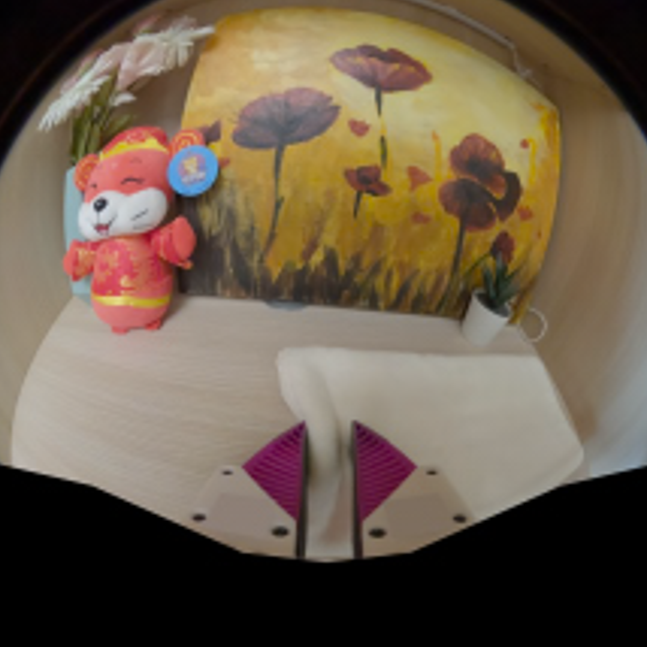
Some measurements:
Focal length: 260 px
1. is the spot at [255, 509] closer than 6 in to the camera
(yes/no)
Yes
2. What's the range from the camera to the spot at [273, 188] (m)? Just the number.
0.235
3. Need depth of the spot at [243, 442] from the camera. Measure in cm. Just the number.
18.1
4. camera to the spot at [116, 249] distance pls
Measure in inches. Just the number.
7.1
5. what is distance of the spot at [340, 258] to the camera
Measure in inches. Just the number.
10.9
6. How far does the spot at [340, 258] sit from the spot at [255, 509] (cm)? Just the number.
24.7
